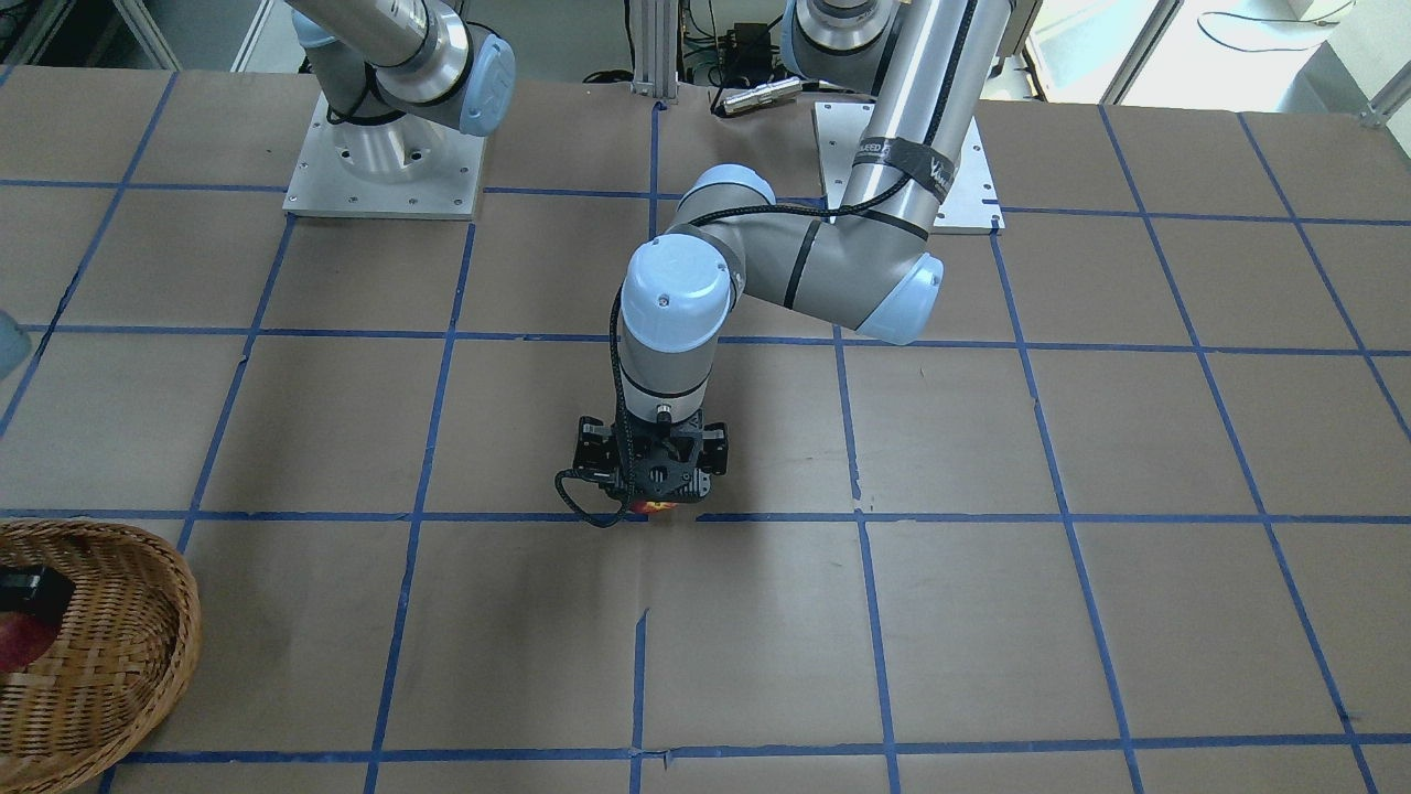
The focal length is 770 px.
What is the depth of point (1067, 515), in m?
0.875
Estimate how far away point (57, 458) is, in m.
0.857
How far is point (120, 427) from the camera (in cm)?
87.7
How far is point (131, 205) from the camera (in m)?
1.039
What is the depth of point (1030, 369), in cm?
97.7
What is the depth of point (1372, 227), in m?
1.118
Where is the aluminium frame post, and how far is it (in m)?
(654, 22), 1.090 m
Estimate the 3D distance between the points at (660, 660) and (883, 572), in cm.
25.6
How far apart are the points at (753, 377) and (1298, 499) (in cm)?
65.4
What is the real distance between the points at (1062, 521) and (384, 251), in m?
0.910
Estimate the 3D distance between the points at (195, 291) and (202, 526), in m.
0.332
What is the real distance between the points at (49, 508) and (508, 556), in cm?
49.8
